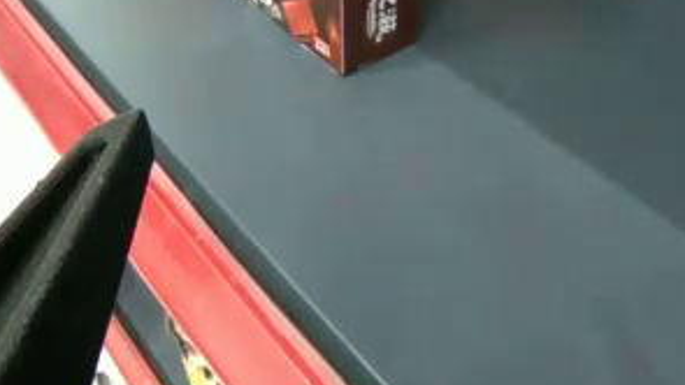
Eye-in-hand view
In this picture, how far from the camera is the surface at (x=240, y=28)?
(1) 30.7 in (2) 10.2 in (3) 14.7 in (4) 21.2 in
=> 3
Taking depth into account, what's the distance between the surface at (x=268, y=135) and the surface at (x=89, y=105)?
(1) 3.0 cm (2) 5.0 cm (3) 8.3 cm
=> 3
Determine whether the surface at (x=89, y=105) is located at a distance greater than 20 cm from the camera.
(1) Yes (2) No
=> 1
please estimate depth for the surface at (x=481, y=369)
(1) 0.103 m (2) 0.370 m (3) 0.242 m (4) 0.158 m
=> 3
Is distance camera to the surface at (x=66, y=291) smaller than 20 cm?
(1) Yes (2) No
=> 1
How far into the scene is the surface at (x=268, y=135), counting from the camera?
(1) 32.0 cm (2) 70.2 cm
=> 1
